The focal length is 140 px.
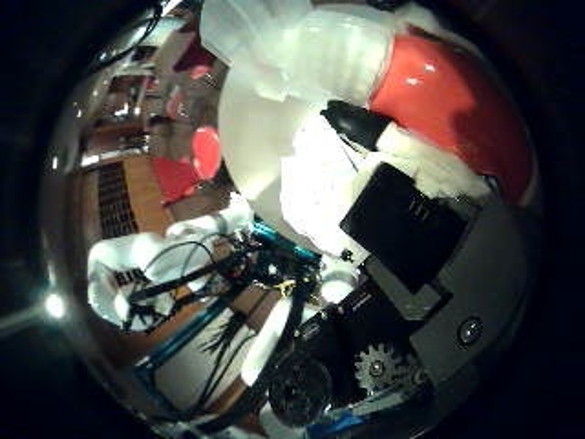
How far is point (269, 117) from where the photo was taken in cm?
36.6

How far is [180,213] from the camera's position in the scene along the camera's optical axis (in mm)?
2286

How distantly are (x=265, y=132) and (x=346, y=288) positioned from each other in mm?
488

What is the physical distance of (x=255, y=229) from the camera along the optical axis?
598mm

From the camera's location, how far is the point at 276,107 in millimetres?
347

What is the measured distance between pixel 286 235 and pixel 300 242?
5.4cm

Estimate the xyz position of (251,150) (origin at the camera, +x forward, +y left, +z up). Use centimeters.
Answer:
(42.1, 13.0, 21.4)

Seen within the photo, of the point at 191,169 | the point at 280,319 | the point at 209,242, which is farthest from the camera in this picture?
the point at 191,169

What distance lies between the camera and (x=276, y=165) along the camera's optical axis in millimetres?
398

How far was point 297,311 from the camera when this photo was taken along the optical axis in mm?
201

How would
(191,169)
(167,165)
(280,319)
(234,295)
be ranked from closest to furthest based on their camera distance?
(280,319) < (234,295) < (167,165) < (191,169)

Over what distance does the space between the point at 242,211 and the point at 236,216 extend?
3.7 centimetres

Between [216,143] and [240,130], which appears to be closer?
[240,130]

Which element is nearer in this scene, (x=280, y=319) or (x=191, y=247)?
(x=280, y=319)

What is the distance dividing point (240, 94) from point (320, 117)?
1.071 ft

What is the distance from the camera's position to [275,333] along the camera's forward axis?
0.207m

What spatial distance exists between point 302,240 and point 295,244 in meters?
0.110

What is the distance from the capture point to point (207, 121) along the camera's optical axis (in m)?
1.496

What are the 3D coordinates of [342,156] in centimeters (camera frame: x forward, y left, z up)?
(31.2, -12.5, 14.6)

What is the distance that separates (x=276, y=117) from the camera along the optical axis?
357 mm

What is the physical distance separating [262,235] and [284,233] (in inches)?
6.83

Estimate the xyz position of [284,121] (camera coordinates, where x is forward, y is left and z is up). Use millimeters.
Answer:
(352, 20, 271)

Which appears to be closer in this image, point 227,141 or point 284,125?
point 284,125
